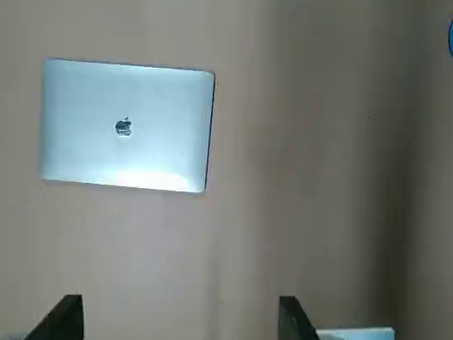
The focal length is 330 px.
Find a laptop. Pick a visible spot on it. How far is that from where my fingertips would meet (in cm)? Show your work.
Where the fingertips would meet: pixel (182, 300), depth ~ 15.6 cm
Laptop: pixel (123, 125), depth ~ 59.5 cm
Forward = object depth - fingertip depth = 59.5 - 15.6 = 43.9 cm
Right of the fingertips ~ -12.9 cm
Down from the fingertips ~ -17.1 cm
Total distance = sqrt(forward**2 + right**2 + down**2) = sqrt(43.9**2 + (-12.9)**2 + (-17.1)**2) = 48.8 cm
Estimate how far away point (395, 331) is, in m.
0.631
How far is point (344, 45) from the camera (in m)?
0.574
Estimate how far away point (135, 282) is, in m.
0.631
